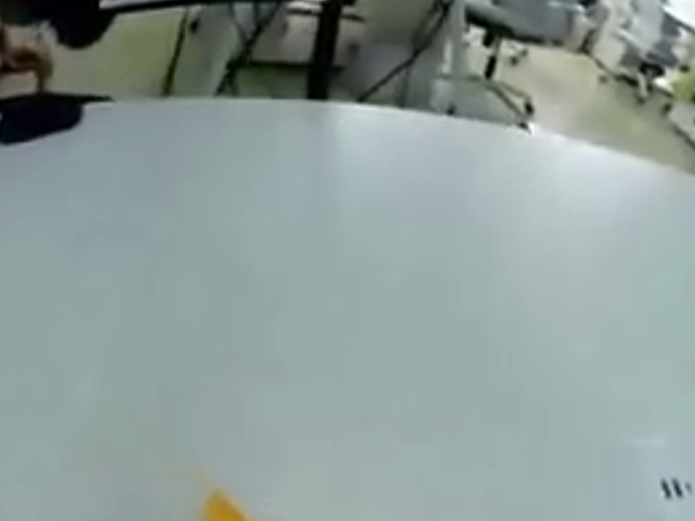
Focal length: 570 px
A string stretched from the white desk at pixel (344,320) to pixel (666,98) would measure 165.1 inches.
Of the two, the white desk at pixel (344,320) and pixel (666,98), the farther is pixel (666,98).
Looking at pixel (446,253) and pixel (213,355), what sits nearer the lens is pixel (213,355).
